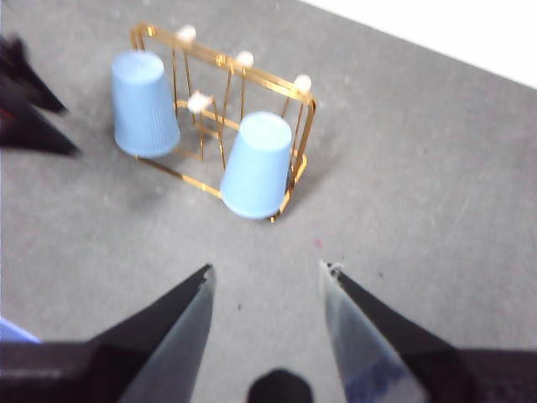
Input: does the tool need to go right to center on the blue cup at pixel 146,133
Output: nope
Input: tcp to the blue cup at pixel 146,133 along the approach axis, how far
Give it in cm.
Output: 34.3
